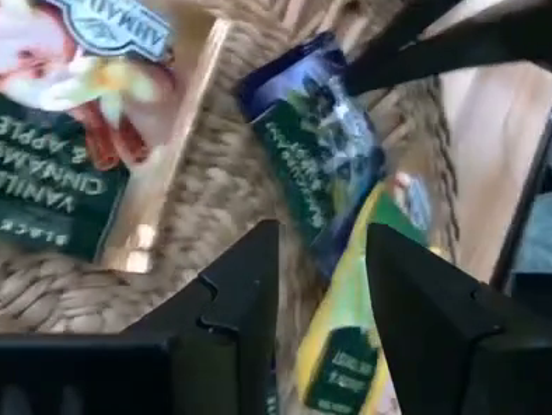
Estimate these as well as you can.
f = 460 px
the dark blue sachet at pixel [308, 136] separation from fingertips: 5.1 cm
